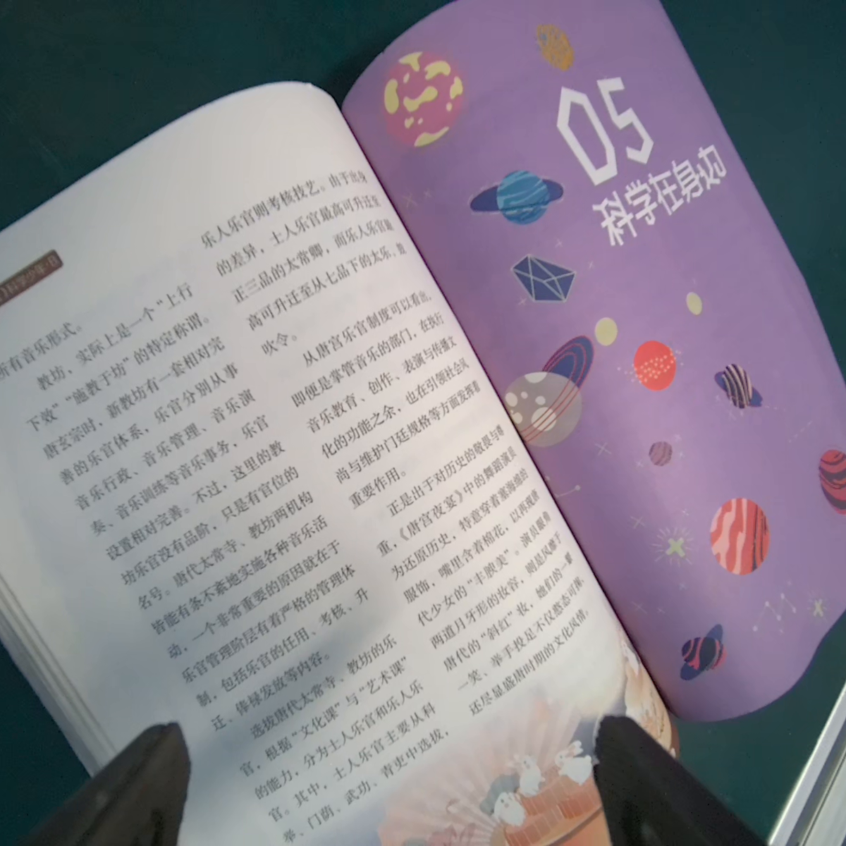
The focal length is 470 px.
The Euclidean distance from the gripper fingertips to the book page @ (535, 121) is 0.17 meters.
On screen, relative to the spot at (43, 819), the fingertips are higher.
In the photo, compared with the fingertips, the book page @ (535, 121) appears higher.
